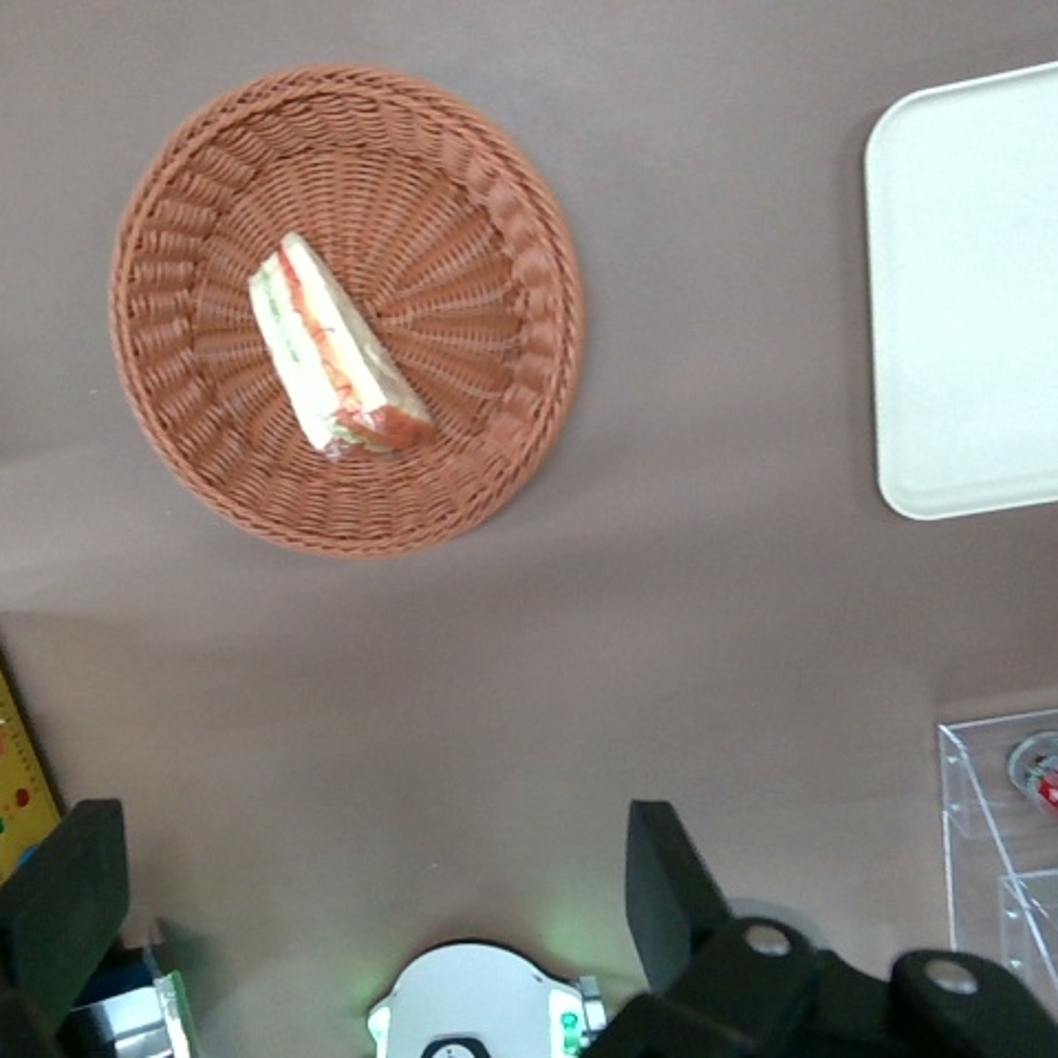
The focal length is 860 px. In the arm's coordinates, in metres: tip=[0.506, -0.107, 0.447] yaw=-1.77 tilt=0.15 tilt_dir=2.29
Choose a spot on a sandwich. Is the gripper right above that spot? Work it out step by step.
Sandwich: pixel (336, 355)
Going straight down, the gripper lands at: (482, 440)
Error right in the picture ≈ -0.081 m
Error up in the picture ≈ 0.061 m
Picture right, in the arm's axes = (cos(yaw), sin(yaw)) = (cos(-1.77), sin(-1.77)) = (-0.198, -0.980)
Picture up, in the arm's axes = (-sin(yaw), cos(yaw)) = (0.980, -0.198)
Move = error right · picture right + error up · picture up = -0.081 · (-0.198, -0.980) + 0.061 · (0.980, -0.198) = (0.076, 0.067) m
Target = tip + move = (0.506, -0.107) + (0.076, 0.067) = (0.582, -0.040) m
Distance to move = √(0.076² + 0.067²) = 0.101 m
Lined up (within 0.02 m)? 0.101 ≥ 0.02, so no
